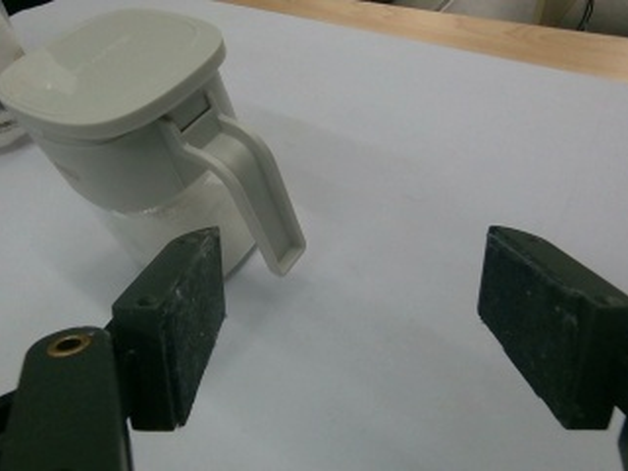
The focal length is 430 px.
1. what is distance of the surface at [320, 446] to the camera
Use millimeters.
About 168 millimeters.
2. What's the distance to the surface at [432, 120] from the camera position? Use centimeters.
About 28.5 centimeters.
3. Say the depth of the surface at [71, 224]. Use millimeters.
About 278 millimeters.
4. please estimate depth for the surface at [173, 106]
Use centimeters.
About 15.0 centimeters.
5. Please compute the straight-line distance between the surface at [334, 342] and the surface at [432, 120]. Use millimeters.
About 169 millimeters.
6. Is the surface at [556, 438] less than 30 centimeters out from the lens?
Yes.
